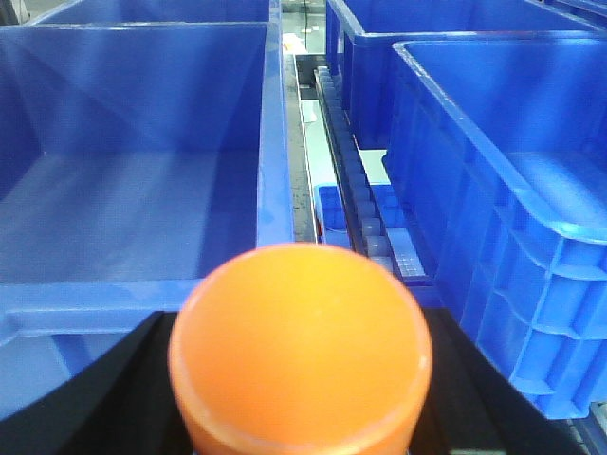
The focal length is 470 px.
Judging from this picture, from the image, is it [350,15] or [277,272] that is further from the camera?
[350,15]

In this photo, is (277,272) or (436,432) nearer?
(436,432)

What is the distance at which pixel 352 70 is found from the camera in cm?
61.4

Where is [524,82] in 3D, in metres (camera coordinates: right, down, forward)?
(0.294, -0.154, 0.592)

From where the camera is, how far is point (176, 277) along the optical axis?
432 mm

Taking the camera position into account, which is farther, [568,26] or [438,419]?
[568,26]

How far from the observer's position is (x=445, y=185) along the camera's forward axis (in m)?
0.399

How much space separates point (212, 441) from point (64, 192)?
0.549m

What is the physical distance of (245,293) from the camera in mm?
87

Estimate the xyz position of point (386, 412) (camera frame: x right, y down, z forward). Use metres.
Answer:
(0.014, 0.031, 0.069)

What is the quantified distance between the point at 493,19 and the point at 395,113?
49.8 cm

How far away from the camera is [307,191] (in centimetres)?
50.5

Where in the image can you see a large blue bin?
[133,283]

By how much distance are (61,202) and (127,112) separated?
0.144 metres

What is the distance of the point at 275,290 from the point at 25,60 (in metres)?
0.593

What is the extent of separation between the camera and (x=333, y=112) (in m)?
0.740

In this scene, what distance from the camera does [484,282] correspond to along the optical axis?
1.068 ft

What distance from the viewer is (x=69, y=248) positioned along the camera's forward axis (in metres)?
0.470
